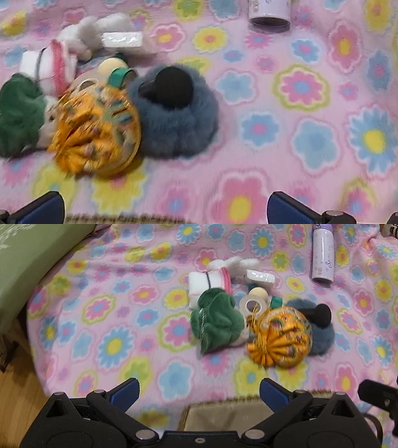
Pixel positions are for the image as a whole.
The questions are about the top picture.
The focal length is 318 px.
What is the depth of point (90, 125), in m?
0.260
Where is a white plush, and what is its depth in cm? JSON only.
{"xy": [84, 36], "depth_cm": 42.1}
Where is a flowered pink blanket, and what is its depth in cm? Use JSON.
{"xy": [350, 100], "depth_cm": 31.0}
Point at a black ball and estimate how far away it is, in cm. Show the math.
Position in the image: (171, 87)
Opposite edges: (154, 78), (193, 97)
Apparent size = sqrt((193 - 154)^2 + (97 - 78)^2) = 43 px
Real size ≈ 3.8 cm
Depth = focal length * real size / apparent size = 318 * 3.8 / 43 = 28.1 cm
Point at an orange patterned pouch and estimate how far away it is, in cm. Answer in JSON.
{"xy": [97, 130], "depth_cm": 25.8}
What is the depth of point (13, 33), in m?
0.504
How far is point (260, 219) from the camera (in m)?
0.246
